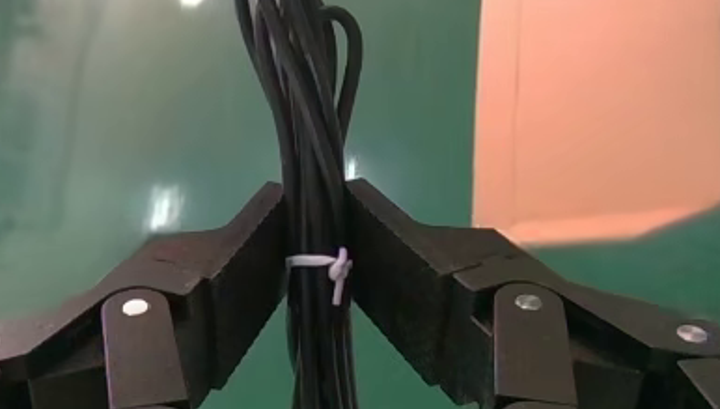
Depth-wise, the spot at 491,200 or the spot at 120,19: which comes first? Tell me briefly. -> Looks like the spot at 491,200.
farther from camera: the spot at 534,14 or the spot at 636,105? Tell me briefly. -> Farther: the spot at 534,14
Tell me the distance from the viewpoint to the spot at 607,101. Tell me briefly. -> The depth is 23.3 inches.
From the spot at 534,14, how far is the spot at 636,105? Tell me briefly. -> Somewhere around 5.3 inches.
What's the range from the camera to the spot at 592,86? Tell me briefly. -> 23.7 inches, roughly.
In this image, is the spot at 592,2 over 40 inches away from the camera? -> no
